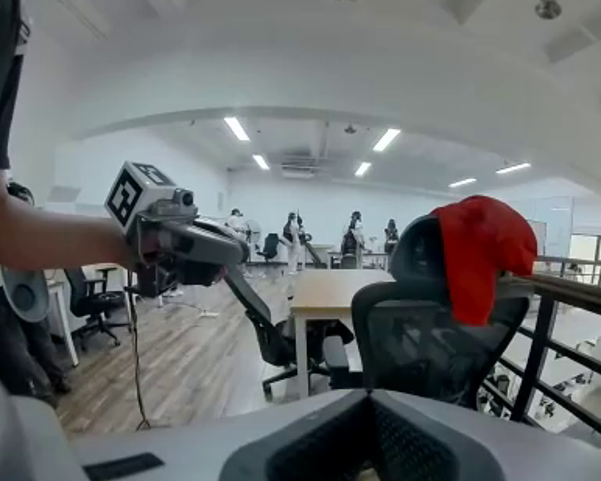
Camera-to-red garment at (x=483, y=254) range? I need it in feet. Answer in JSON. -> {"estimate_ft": 1.1}
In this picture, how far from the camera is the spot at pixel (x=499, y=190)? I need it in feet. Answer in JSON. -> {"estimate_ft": 14.0}
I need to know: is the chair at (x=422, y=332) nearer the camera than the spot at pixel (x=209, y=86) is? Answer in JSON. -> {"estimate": true}
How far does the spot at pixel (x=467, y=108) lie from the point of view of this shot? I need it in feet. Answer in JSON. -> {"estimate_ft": 6.5}
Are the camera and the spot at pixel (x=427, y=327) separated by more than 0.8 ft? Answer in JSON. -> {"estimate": true}
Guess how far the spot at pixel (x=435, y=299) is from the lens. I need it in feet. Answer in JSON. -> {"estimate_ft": 1.5}
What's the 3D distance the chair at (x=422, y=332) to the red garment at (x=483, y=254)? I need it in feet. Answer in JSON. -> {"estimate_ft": 0.8}
